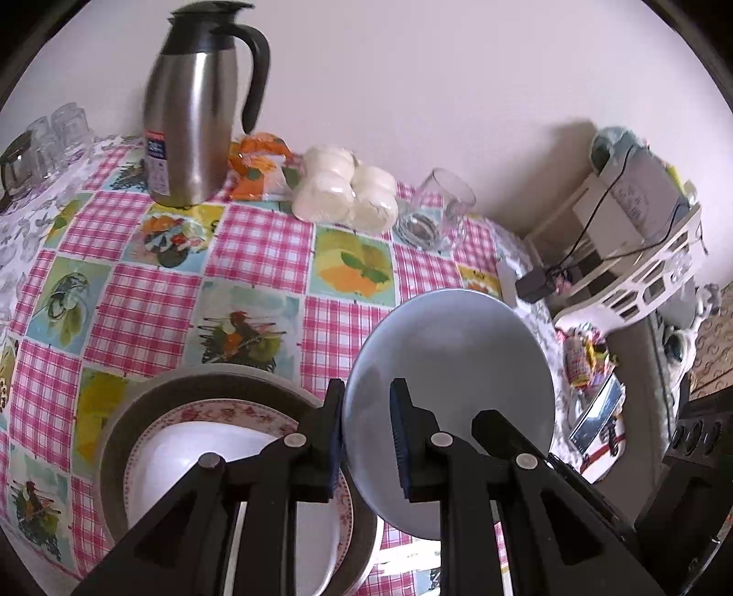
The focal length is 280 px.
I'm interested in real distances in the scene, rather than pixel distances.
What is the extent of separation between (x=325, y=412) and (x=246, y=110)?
1.000 ft

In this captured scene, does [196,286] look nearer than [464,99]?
Yes

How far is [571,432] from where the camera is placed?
382mm

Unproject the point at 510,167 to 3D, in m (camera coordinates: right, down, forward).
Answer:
(0.316, -0.323, 0.491)

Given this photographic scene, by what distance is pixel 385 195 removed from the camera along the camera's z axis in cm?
35.8

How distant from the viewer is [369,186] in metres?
0.35

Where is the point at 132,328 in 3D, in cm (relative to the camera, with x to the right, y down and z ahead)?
(-24.3, 1.4, 21.8)

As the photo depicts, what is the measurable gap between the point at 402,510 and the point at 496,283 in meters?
0.48

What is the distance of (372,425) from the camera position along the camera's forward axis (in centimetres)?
12.1

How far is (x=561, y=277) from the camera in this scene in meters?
0.69

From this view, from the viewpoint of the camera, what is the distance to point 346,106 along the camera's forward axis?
15.03 inches

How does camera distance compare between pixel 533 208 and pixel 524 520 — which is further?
pixel 533 208

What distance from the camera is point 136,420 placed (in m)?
0.14

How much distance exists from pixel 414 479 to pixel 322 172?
35.3 centimetres

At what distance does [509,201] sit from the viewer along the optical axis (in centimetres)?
57.4

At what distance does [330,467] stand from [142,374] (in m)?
0.25

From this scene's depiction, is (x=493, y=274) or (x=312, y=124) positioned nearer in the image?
(x=312, y=124)
